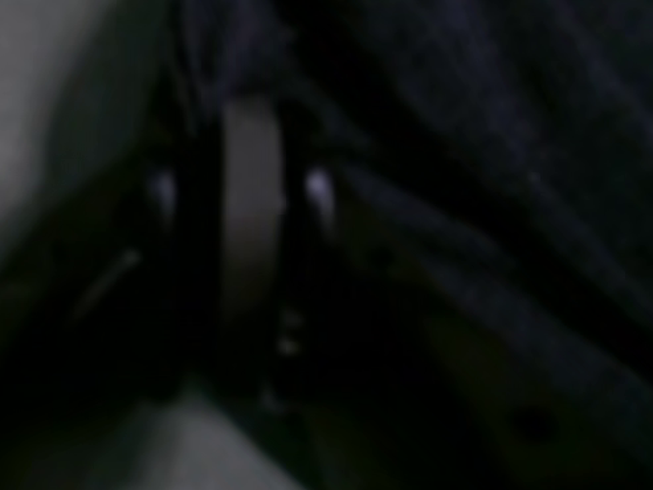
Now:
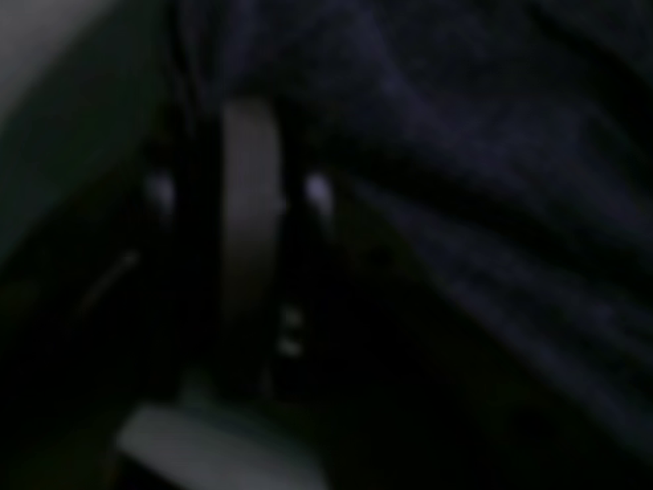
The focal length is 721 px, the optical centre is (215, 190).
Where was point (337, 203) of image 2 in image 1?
on the gripper
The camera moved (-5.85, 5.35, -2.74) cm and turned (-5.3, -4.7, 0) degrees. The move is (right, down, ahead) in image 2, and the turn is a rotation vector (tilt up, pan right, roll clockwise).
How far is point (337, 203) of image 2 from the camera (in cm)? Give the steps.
Match in image 1: it moves with the camera, so can't triangulate
Depth by eye ≈ 9.1 cm
